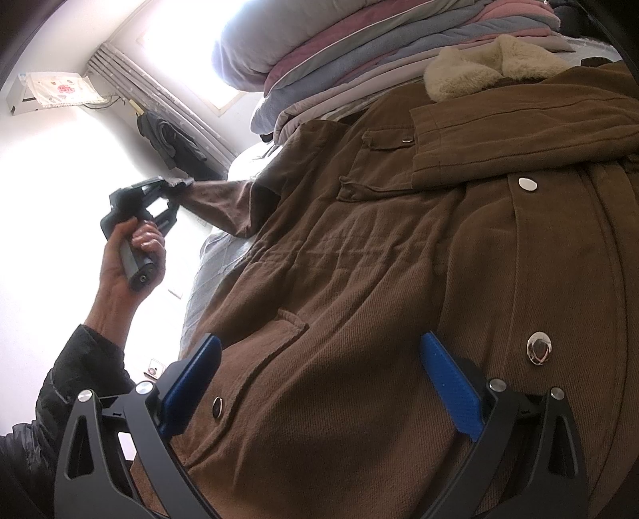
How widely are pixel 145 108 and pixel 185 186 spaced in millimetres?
2121

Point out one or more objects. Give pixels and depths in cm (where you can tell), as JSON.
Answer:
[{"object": "cream fleece collar", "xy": [491, 64]}, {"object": "large brown coat", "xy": [380, 260], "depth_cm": 16.1}]

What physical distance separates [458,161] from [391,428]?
189mm

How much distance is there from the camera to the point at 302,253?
21.2cm

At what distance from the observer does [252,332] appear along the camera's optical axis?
0.630 feet

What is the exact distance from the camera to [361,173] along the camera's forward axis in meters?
0.257

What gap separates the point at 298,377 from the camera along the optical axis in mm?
116

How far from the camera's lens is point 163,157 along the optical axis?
5.477 ft

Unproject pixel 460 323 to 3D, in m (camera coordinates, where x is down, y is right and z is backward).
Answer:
(0.027, 0.068, -0.103)

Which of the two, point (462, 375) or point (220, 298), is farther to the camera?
point (220, 298)

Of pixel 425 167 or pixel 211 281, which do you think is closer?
pixel 425 167

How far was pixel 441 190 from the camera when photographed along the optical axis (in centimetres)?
17.4

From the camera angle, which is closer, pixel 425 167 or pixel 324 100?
pixel 425 167

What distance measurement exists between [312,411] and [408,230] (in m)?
0.131

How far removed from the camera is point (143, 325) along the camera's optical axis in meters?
0.878

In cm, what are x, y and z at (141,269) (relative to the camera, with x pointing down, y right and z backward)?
(0.2, -21.4, -23.9)

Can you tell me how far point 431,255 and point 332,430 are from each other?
110 millimetres

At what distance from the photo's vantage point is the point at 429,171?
0.177m
